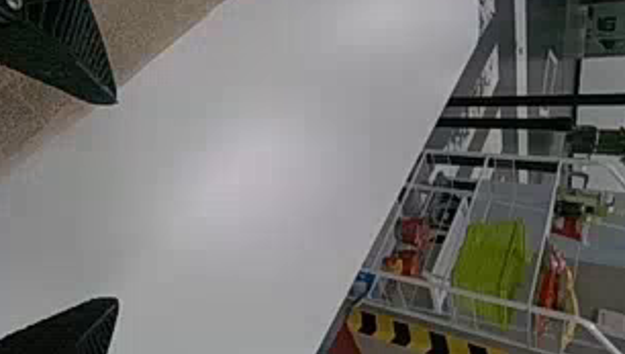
In camera coordinates, the spot at pixel [472, 144] has a depth of 424 centimeters.
In the real scene, the towel at [154, 7] and the spot at pixel [536, 203] are separated by 225 centimeters, point to point.
As the crow flies, the spot at pixel [566, 27] to the spot at pixel [115, 224] is 992 centimeters.
Comparing how far the towel at [154, 7] and the spot at pixel [536, 203] are from the camera, the farther is the spot at pixel [536, 203].
